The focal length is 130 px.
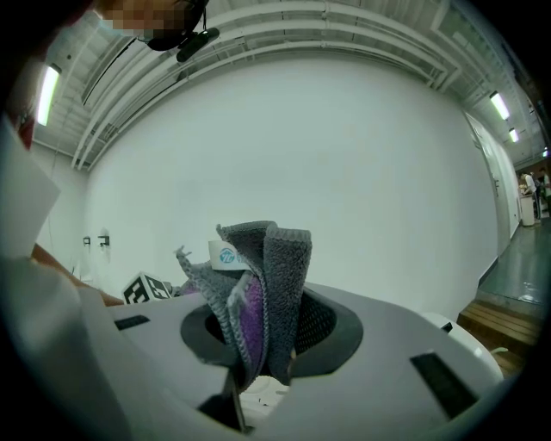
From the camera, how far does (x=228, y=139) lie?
0.641 meters

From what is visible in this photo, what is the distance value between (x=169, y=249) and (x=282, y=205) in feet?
2.224

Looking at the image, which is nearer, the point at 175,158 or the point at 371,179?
the point at 371,179

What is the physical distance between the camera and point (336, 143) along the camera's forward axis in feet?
1.847

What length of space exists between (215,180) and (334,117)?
0.735 metres

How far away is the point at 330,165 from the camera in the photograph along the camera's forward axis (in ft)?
1.819

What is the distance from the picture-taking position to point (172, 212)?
2.061ft

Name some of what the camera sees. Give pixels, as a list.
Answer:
- cloth (258, 276)

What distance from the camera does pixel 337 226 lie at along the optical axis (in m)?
0.522

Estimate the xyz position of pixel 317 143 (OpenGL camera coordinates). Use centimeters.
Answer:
(20.3, 37.0, -57.5)

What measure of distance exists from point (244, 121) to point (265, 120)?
124 mm

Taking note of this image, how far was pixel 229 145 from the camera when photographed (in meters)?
0.634

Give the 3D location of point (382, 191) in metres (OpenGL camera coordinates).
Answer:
(0.506, 0.126, -0.509)

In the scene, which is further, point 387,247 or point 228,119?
point 228,119

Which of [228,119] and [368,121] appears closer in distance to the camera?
[368,121]

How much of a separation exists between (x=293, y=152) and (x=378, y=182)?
17.29 inches

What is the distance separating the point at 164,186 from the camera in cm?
66.4

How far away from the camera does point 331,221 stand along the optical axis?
0.528 m
